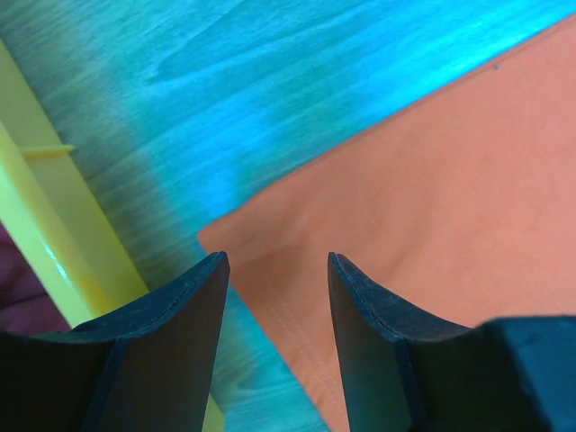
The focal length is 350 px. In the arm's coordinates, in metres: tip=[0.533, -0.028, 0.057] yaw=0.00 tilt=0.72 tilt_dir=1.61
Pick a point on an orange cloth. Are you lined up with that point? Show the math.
Orange cloth: at (448, 202)
Going straight down, the gripper lands at: (281, 241)
Error right in the image ≈ 0.085 m
Error up in the image ≈ 0.020 m
Image right, in the arm's axes = (cos(yaw), sin(yaw)) = (cos(0.00), sin(0.00)) = (1.000, 0.000)
Image up, in the arm's axes = (-sin(yaw), cos(yaw)) = (0.000, 1.000)
Move = error right × image right + error up × image up = 0.085 × (1.000, 0.000) + 0.020 × (0.000, 1.000) = (0.085, 0.020) m
Target = tip + move = (0.533, -0.028) + (0.085, 0.020) = (0.618, -0.008) m
Distance to move = √(0.085² + 0.020²) = 0.087 m
Lined up (within 0.02 m)? 0.087 ≥ 0.02, so no
